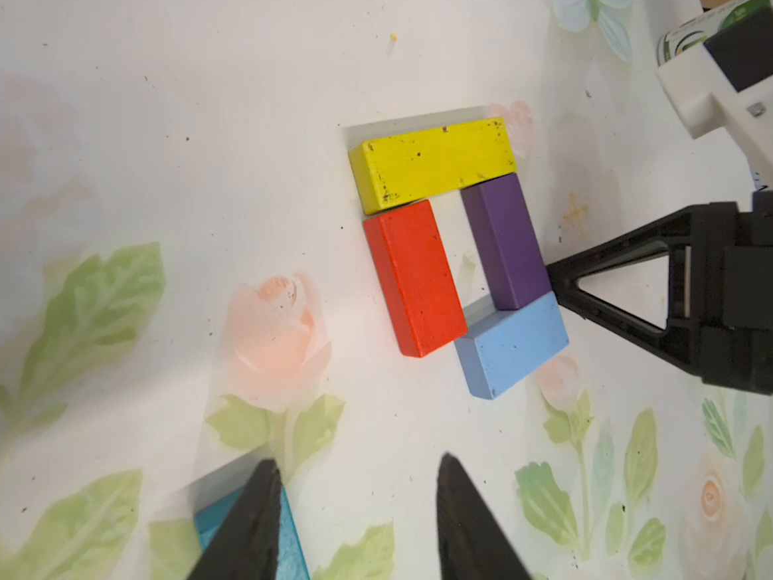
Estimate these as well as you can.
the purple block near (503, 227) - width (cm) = 3.1
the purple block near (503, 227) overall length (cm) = 6.1
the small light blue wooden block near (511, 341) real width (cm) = 3.3
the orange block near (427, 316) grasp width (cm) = 3.2
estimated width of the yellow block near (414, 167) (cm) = 2.8
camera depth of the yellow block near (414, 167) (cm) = 20.3
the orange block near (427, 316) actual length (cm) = 6.0
